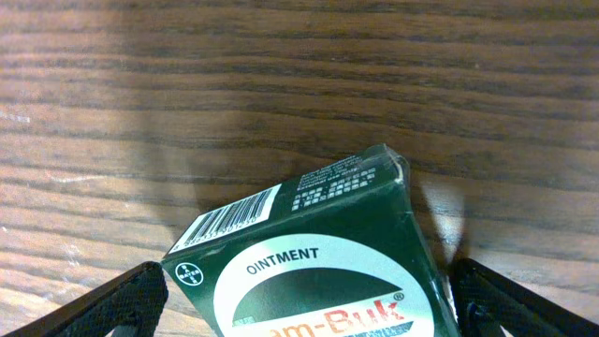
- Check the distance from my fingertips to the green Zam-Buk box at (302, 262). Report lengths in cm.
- 2.8 cm, roughly.
